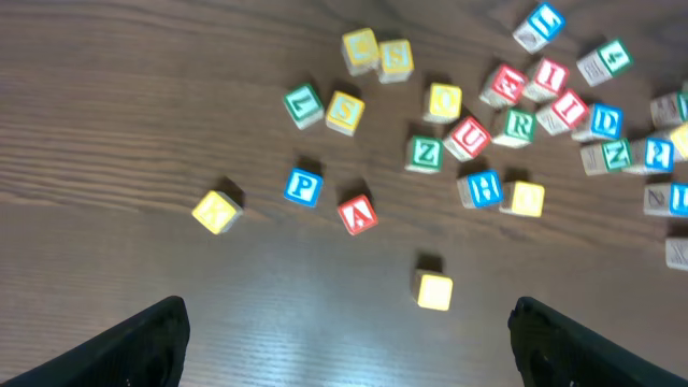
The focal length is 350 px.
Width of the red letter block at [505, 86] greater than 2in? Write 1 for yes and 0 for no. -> 0
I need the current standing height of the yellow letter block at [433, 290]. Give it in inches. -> 1.2in
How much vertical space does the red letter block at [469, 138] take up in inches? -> 1.2in
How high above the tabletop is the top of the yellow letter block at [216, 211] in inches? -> 1.2in
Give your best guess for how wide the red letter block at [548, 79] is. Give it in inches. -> 1.5in
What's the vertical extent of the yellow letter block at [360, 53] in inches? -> 1.2in
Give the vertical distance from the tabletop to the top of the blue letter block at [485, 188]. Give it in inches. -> 1.2in
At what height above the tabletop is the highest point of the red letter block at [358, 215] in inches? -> 1.2in
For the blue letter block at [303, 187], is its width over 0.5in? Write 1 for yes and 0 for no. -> 1
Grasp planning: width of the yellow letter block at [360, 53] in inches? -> 1.3in
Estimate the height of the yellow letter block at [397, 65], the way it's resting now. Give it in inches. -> 1.2in
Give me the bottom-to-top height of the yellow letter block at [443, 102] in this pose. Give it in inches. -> 1.2in
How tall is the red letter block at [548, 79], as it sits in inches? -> 1.2in
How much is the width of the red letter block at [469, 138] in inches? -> 1.6in
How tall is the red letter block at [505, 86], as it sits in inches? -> 1.2in
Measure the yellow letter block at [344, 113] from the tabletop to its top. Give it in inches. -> 1.2in
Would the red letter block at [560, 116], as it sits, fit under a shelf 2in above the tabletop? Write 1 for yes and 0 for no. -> 1
